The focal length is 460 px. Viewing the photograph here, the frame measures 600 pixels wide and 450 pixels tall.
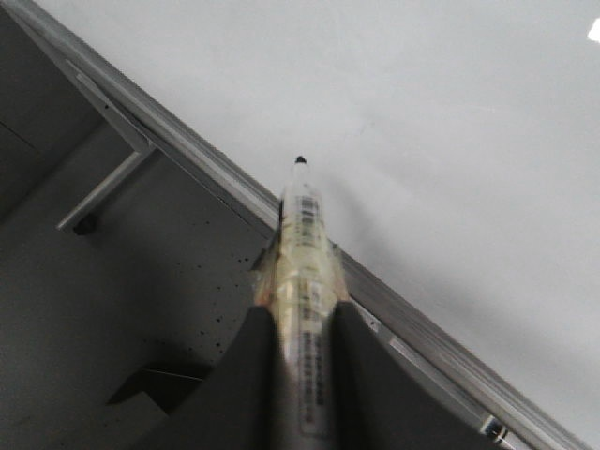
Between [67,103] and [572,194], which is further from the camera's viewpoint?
[67,103]

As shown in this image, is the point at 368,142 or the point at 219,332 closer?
the point at 368,142

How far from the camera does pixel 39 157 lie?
4.113 ft

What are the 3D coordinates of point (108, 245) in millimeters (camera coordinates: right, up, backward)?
(-515, -79, -1215)

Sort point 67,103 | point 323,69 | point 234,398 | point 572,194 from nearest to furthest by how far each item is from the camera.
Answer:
point 234,398 → point 572,194 → point 323,69 → point 67,103

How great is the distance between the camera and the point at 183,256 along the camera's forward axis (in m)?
1.170

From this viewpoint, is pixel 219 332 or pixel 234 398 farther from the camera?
pixel 219 332

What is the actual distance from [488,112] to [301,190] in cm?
9.0

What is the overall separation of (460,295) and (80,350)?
1.134m

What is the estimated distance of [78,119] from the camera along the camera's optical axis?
1250 millimetres

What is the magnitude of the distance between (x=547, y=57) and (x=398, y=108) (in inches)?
2.34

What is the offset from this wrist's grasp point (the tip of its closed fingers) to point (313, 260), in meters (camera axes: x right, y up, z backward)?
(0.002, 0.020, -0.004)

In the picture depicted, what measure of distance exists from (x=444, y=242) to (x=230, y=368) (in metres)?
0.154

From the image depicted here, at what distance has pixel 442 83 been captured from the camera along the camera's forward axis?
0.625 ft

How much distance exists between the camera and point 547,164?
17.7 cm

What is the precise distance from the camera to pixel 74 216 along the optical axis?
1232mm

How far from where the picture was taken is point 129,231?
1218 mm

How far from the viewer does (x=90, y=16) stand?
31.0cm

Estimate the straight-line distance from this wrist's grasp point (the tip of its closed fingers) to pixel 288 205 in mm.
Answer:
43

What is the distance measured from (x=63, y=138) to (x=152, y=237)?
37.6cm

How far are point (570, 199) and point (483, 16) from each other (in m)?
0.077

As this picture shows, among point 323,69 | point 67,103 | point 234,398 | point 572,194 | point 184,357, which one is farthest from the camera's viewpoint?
point 67,103

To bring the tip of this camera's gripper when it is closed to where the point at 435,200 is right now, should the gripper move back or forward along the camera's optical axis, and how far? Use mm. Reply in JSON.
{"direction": "forward", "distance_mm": 92}

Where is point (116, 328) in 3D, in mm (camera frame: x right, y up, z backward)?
(-458, -277, -1132)

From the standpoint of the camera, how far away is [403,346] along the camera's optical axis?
24.5 centimetres

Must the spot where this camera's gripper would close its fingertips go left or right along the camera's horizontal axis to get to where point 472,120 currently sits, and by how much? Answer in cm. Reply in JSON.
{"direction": "right", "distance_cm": 6.8}

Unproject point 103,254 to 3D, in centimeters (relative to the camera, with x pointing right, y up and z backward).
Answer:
(-52.4, -10.3, -120.7)
